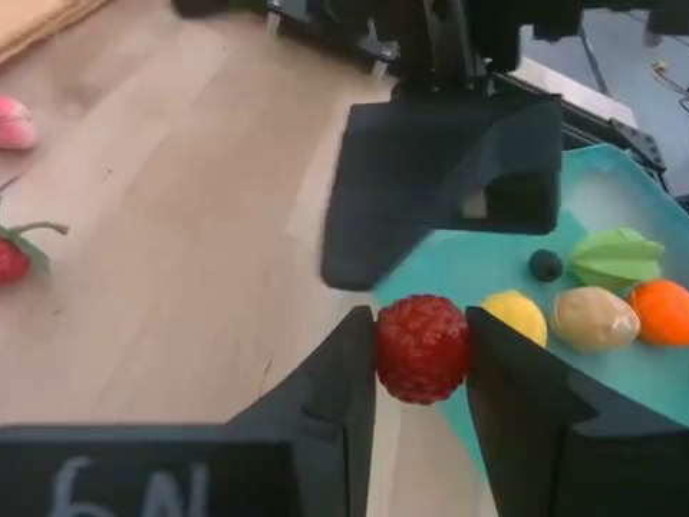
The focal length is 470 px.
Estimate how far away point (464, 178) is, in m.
0.127
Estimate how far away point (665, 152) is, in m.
2.594
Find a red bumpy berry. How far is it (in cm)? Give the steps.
Pixel: (419, 346)
Opposite edges: (423, 295), (423, 404)
Apparent size = 404 − 295 = 109 px
Physical size ≈ 2.3 cm
Depth = focal length × physical size / apparent size = 470 × 2.3 / 109 = 9.9 cm
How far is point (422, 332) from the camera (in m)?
0.095
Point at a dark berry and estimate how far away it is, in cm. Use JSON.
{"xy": [544, 264], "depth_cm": 33.7}
